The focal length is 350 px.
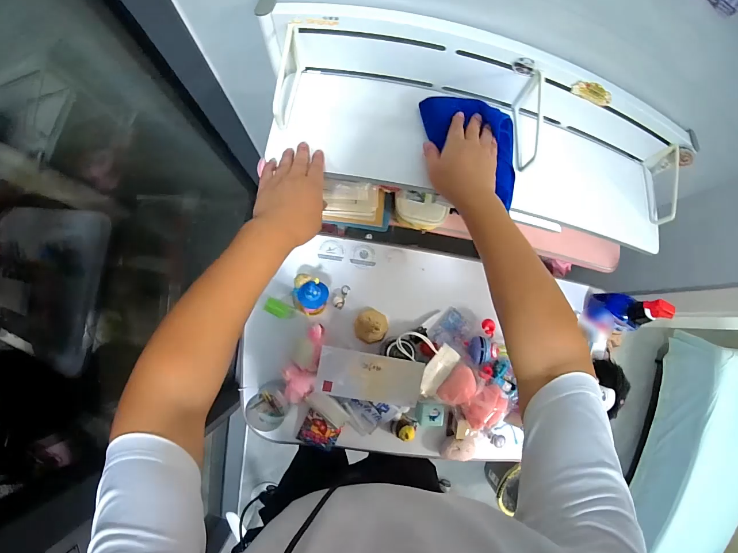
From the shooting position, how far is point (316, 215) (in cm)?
45.3

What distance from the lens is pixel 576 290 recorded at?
764 millimetres

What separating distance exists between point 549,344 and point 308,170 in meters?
0.38

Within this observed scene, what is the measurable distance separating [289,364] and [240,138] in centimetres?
62.7

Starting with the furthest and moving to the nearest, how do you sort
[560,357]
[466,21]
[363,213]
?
[363,213]
[466,21]
[560,357]

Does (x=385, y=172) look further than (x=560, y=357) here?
Yes

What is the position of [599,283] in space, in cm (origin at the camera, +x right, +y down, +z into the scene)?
(65.0, 1.0, 83.5)

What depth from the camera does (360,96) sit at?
545mm

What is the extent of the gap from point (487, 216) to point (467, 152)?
0.423 ft

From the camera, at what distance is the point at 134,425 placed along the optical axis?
23.0 centimetres

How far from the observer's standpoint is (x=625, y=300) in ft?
2.11

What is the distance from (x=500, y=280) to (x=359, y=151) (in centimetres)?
30.1

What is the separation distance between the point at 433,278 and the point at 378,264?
120 millimetres

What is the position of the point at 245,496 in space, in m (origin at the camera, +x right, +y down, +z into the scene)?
(-0.512, 0.960, 1.252)

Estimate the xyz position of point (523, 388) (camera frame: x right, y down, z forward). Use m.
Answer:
(0.173, 0.120, 0.350)

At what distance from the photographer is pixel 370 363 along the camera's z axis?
0.63 meters

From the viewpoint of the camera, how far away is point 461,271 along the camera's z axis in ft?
2.45

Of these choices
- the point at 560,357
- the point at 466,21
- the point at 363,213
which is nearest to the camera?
the point at 560,357

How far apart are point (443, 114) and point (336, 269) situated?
14.89 inches

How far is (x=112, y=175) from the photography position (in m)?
0.85

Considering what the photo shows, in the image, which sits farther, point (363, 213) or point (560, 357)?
point (363, 213)

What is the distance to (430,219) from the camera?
27.29 inches
